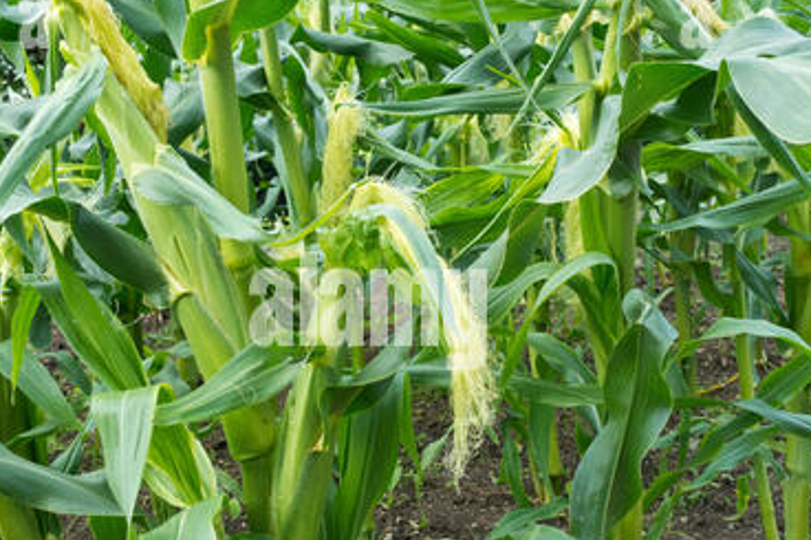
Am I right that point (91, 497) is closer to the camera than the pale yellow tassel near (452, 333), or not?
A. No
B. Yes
A
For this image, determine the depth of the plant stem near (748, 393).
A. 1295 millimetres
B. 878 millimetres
A
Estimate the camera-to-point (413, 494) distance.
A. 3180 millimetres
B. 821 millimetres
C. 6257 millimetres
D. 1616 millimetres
D
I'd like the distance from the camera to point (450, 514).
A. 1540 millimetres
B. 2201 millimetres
A
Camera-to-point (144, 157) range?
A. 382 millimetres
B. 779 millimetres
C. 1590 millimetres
B
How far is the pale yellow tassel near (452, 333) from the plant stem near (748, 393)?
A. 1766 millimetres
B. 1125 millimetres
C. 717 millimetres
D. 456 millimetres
C
